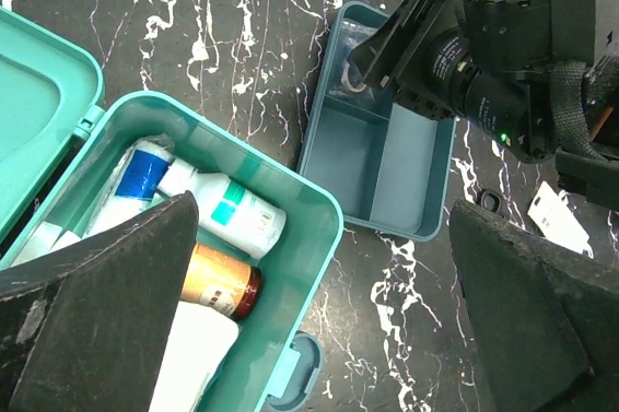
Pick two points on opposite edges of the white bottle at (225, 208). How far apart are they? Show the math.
Actual span ≈ 9.9 cm
Endpoints: (168, 171), (276, 241)
Span in the image = sqrt((276 - 168)^2 + (241 - 171)^2) = 129 px
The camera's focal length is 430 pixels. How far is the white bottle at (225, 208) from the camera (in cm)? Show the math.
Distance from the camera = focal length * actual span / span in the image = 430 * 9.9 / 129 = 33.0 cm
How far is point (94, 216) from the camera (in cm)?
30.8
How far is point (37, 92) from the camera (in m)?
0.25
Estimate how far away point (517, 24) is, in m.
0.21
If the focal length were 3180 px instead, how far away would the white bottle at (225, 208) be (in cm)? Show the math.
Distance from the camera = focal length * actual span / span in the image = 3180 * 9.9 / 129 = 244.0 cm
